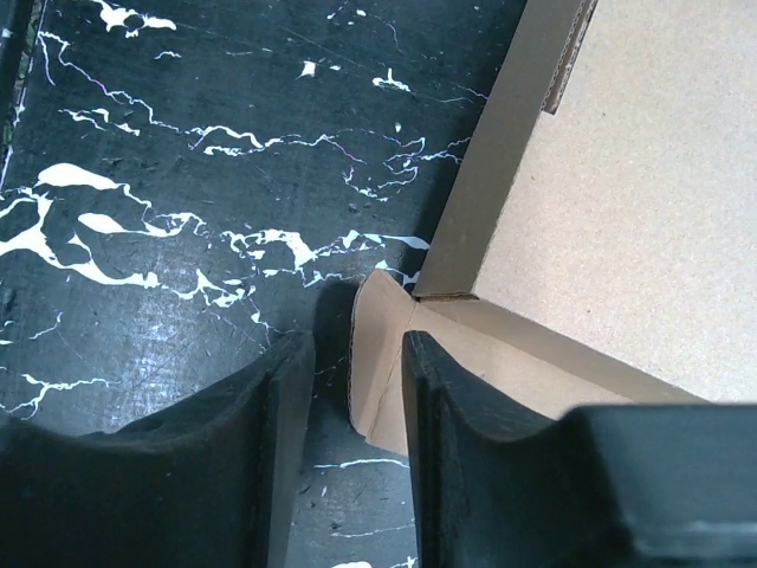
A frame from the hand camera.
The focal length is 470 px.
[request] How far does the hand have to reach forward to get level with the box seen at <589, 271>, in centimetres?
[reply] 1.0 centimetres forward.
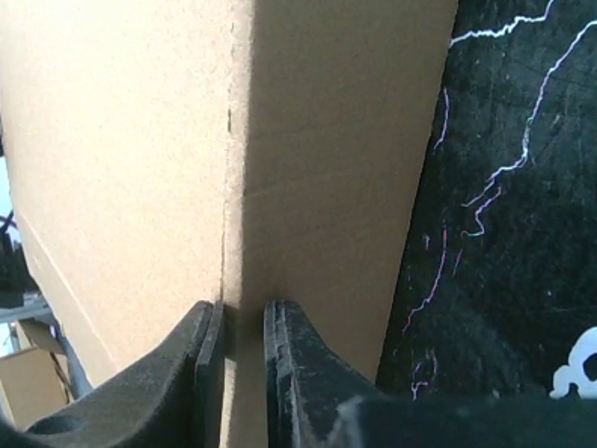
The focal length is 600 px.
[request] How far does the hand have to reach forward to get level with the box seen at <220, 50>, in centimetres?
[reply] 2.5 centimetres forward.
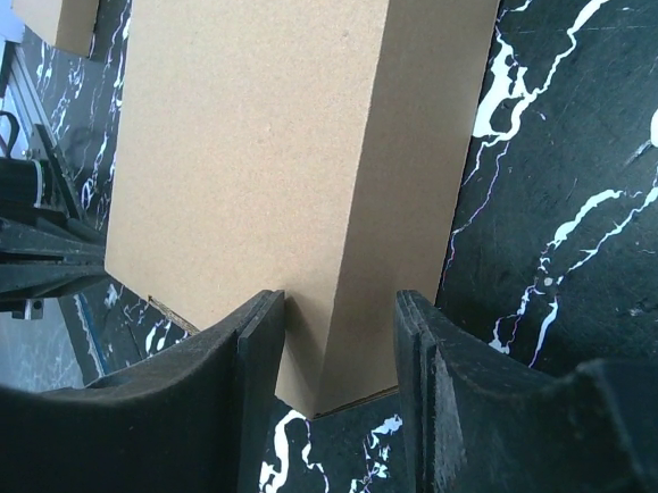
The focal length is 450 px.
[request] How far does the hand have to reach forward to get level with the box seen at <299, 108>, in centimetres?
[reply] 4.7 centimetres forward.
